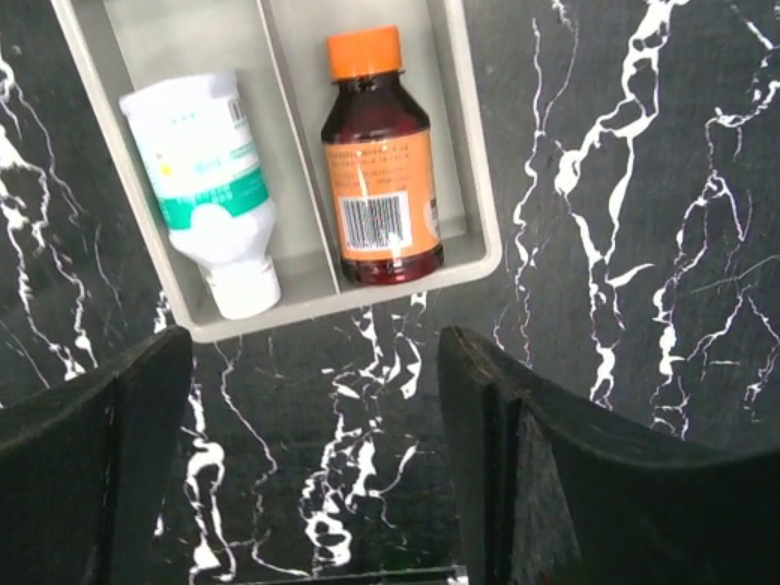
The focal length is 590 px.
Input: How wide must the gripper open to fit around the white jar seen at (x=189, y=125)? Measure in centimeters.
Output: 4.1 centimeters
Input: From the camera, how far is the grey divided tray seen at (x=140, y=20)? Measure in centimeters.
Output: 24.4 centimeters
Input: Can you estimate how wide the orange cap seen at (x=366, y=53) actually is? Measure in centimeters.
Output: 1.6 centimeters
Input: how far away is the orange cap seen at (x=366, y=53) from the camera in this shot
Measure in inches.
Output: 8.6 inches
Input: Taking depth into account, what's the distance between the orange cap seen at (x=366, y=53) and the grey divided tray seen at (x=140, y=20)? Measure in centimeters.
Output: 10.0 centimeters
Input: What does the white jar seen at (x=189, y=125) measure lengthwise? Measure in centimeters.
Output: 10.0 centimeters
